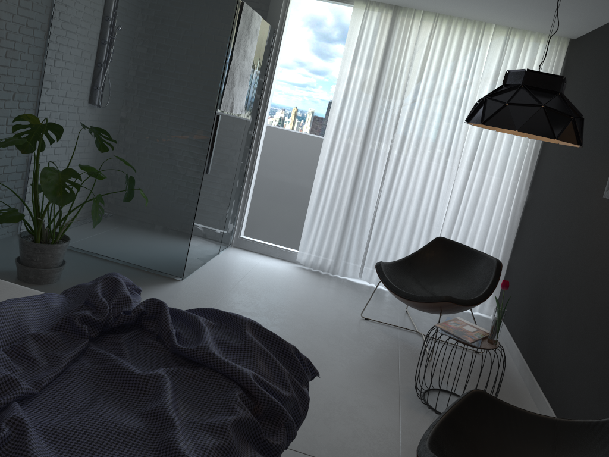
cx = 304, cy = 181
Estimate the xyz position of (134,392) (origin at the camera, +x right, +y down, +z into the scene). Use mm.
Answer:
(-499, 617, 1538)

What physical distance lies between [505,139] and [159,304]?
3.59 meters

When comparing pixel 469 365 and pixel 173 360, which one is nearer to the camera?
pixel 173 360

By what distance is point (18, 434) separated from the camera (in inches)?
50.2

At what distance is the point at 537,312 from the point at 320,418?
187cm

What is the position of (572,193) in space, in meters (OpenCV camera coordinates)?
(1.79, 0.08, 3.51)

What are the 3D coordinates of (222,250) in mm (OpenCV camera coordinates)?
(-757, 640, 4861)

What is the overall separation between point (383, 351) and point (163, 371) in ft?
7.20

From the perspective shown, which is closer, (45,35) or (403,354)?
(403,354)

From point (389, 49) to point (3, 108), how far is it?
308cm

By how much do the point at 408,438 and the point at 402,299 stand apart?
1.17 metres

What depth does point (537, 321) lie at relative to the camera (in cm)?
358

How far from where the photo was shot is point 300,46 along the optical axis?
16.0 feet

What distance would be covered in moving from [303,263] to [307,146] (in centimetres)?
111

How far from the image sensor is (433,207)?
184 inches

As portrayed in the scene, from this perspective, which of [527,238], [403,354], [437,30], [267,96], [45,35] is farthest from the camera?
[267,96]

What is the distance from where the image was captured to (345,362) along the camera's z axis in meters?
3.22

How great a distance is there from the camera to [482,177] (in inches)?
180

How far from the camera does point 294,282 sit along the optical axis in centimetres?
448

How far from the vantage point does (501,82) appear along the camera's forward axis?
4489 millimetres

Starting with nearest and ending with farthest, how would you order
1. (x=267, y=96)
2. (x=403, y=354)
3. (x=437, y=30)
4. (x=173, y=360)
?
1. (x=173, y=360)
2. (x=403, y=354)
3. (x=437, y=30)
4. (x=267, y=96)

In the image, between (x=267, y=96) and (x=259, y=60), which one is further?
(x=267, y=96)

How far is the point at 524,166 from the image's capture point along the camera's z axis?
4550 mm
